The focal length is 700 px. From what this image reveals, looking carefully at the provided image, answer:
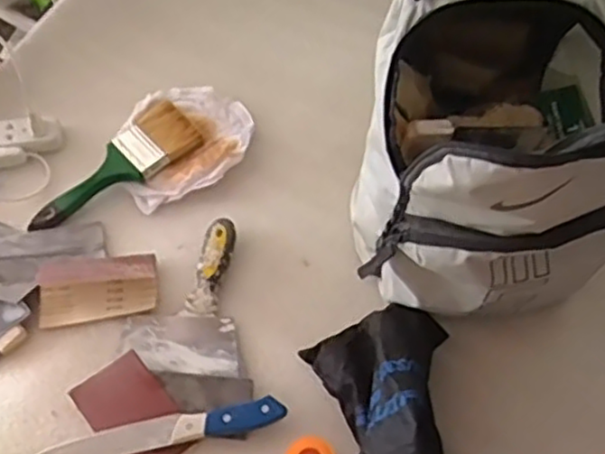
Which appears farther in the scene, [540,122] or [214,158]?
[214,158]

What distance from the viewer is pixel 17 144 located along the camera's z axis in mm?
895

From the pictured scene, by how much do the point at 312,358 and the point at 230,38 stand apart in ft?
1.624

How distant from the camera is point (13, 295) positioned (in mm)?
772

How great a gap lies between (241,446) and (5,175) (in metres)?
0.454

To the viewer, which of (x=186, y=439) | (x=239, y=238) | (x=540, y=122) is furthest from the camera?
(x=239, y=238)

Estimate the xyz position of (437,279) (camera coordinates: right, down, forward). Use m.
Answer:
(0.125, 0.049, 0.640)

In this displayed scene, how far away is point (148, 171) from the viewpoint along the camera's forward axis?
86.1 centimetres

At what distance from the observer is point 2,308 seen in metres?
0.769

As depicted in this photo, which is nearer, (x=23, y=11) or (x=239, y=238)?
(x=239, y=238)

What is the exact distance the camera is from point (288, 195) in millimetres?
856

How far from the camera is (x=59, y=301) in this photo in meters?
0.778

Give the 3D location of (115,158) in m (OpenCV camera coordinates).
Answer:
(-0.226, -0.083, 0.876)

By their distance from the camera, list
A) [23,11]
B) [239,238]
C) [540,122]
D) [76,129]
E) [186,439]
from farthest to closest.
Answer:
[23,11], [76,129], [239,238], [186,439], [540,122]

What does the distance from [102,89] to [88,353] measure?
1.251ft

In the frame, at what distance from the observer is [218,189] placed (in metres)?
0.868

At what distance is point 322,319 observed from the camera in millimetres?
755

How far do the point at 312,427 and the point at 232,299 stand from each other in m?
0.167

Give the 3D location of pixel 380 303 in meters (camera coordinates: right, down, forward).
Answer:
(0.085, 0.083, 0.755)

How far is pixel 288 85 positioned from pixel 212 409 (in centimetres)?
45.7

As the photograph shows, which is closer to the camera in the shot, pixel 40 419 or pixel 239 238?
pixel 40 419

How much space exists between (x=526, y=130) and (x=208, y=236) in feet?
1.229

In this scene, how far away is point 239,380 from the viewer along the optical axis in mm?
719
